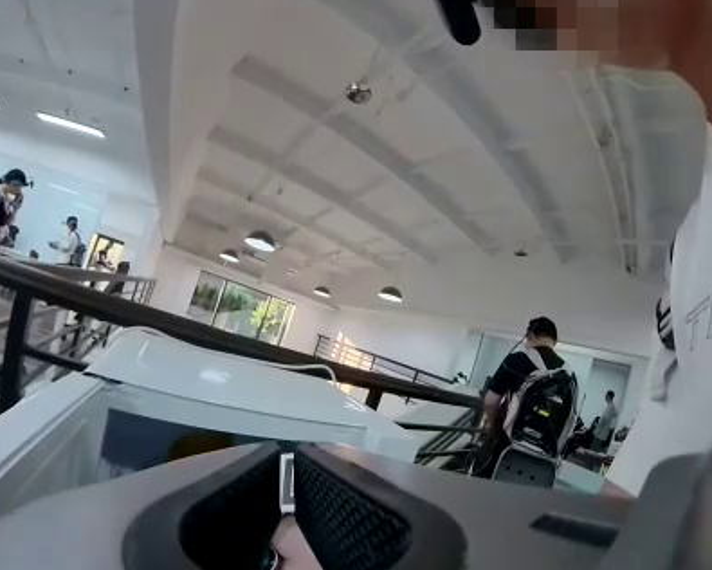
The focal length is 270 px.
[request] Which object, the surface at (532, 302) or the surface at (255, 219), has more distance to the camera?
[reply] the surface at (255, 219)
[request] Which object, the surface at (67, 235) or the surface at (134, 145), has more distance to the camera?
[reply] the surface at (134, 145)
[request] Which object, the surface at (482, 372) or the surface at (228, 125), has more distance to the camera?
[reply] the surface at (482, 372)
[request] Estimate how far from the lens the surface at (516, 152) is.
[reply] ~3.00 meters
